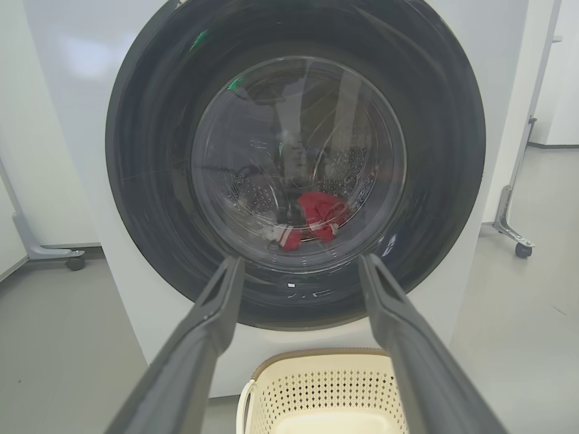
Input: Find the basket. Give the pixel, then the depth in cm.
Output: (327, 386), 50.7 centimetres
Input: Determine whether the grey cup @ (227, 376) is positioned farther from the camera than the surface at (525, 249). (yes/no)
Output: grey cup not found
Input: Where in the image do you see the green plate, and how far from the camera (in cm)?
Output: not found
